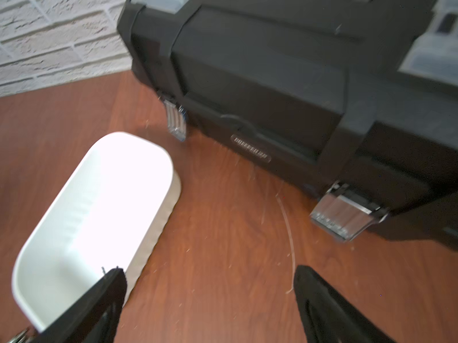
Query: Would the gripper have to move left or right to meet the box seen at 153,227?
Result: Left.
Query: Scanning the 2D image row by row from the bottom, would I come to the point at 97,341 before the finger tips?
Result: Yes.
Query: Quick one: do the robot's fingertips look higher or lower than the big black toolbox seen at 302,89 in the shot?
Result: Lower.
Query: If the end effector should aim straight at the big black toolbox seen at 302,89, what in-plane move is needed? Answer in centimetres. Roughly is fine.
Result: Right: 6 cm / up: 7 cm.
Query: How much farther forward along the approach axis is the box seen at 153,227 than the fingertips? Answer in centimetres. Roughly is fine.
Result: 13 cm.
